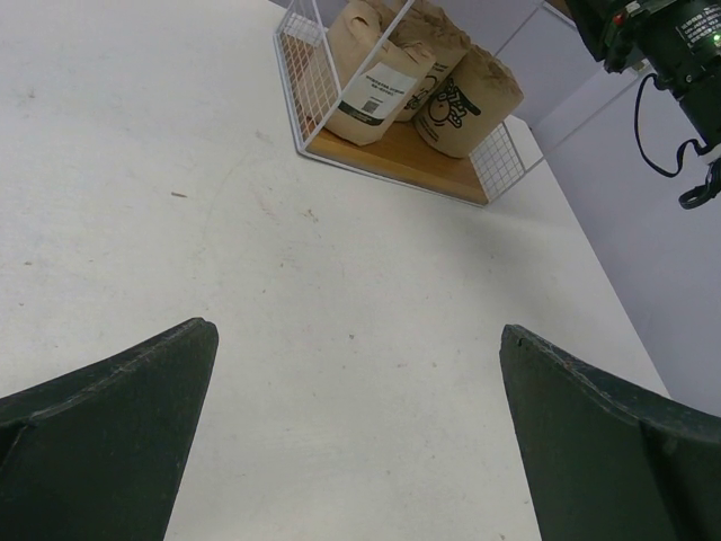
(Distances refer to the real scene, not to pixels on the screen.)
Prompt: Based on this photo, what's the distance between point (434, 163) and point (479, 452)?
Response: Approx. 36.5 centimetres.

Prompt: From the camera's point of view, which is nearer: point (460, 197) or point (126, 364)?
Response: Point (126, 364).

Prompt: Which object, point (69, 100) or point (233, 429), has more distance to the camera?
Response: Point (69, 100).

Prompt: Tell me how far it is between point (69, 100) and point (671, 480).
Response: Approx. 45.1 centimetres.

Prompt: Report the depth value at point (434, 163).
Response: Approx. 64.0 centimetres.

